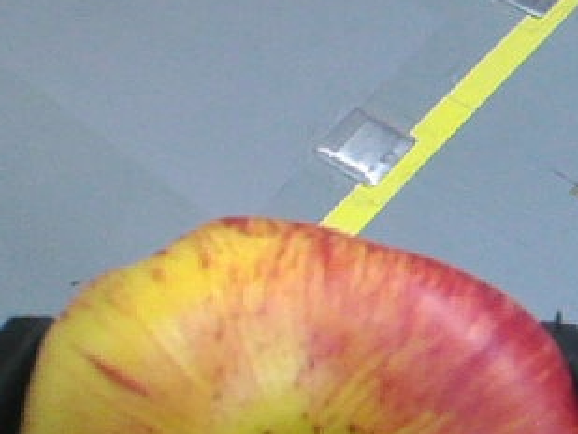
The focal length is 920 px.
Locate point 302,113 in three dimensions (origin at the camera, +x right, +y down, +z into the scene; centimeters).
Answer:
(2.1, -16.5, 145.5)

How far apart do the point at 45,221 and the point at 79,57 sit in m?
0.34

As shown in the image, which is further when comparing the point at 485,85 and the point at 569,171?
the point at 485,85

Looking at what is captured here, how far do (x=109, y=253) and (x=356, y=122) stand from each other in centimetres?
42.4

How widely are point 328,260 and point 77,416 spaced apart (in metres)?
0.03

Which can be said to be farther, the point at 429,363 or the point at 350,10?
the point at 350,10

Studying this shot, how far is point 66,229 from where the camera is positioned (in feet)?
4.52

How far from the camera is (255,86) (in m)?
1.50

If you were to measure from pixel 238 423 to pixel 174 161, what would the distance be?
52.97 inches

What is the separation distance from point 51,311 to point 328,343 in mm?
1251

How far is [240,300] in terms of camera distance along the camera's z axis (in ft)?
0.33

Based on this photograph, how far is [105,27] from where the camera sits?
63.46 inches

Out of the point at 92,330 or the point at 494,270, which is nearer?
the point at 92,330

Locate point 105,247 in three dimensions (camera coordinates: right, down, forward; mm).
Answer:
(-265, 44, 1352)

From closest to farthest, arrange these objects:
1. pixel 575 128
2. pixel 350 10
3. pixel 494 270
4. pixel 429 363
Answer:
pixel 429 363 → pixel 494 270 → pixel 575 128 → pixel 350 10

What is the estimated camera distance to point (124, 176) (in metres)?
1.42

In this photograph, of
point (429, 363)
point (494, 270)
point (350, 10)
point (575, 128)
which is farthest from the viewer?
point (350, 10)

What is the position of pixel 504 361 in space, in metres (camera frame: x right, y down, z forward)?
(0.023, 0.016, 0.101)

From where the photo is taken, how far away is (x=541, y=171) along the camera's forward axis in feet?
4.41

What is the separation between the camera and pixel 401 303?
10.2 cm

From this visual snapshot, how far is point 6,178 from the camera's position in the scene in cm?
144.5

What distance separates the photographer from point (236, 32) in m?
1.57

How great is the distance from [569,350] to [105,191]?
4.390 feet
